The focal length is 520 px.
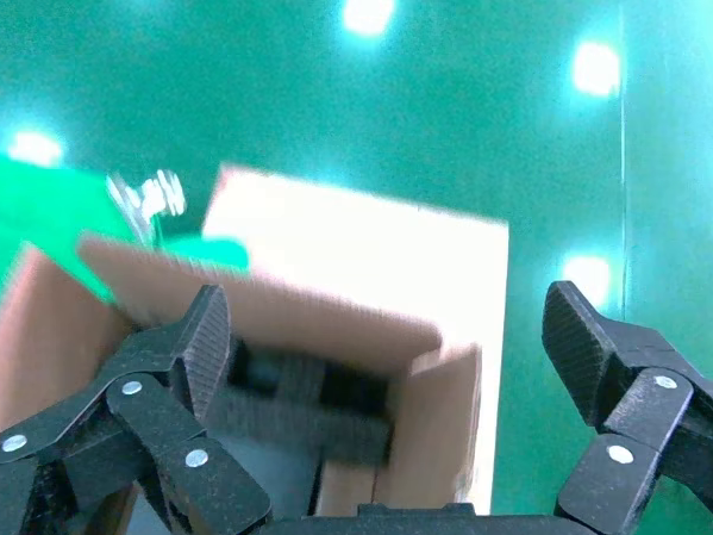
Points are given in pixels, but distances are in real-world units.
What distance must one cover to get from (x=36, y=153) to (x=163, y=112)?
0.380 feet

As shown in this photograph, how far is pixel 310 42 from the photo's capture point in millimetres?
516

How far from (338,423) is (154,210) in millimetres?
243

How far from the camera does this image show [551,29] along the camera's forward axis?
21.75 inches

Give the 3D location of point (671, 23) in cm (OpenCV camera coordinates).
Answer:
(35.0, -27.1, 57.3)

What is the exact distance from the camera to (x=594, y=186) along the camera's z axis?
51.2cm

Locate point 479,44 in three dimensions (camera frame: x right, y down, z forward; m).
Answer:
(0.127, -0.230, 0.537)

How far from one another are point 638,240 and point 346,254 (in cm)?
28.6

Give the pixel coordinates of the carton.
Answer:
(263, 299)

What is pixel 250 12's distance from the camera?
51.6 centimetres

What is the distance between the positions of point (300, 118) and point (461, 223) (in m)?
0.181

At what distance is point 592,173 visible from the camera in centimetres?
51.5

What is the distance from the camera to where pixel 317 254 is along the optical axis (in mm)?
459

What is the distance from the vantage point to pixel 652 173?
523 millimetres

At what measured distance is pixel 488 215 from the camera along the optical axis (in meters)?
0.492
